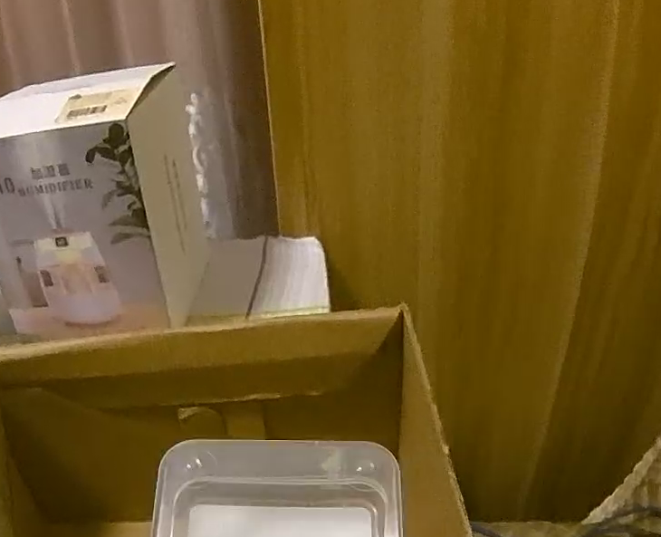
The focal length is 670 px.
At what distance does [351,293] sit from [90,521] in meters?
0.351

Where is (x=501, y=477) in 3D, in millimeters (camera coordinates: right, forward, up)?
(211, 781, -247)

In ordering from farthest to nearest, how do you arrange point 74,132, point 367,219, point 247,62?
point 247,62 → point 367,219 → point 74,132

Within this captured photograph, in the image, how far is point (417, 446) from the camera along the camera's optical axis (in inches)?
10.33

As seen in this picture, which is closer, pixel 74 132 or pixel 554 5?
pixel 74 132

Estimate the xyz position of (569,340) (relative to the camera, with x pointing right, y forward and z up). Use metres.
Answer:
(0.250, 0.676, -0.067)

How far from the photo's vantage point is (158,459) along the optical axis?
309 mm

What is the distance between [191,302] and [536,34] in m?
0.348

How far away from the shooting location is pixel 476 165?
22.50 inches

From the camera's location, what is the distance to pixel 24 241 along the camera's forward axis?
427 millimetres

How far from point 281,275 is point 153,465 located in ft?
0.832

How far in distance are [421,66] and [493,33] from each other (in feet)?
0.213

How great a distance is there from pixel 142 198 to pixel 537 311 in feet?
1.351

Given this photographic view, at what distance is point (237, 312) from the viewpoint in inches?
19.75

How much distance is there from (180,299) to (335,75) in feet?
0.699

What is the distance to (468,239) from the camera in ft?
1.993

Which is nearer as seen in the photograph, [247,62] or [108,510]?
[108,510]

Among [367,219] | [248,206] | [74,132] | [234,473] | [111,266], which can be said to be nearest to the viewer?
[234,473]

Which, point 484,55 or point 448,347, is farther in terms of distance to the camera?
point 448,347

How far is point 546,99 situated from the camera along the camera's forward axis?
54.2 centimetres

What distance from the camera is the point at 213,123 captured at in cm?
131.4

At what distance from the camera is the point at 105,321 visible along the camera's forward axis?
45.8 cm

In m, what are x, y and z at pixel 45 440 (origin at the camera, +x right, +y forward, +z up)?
(-0.137, 0.299, -0.080)
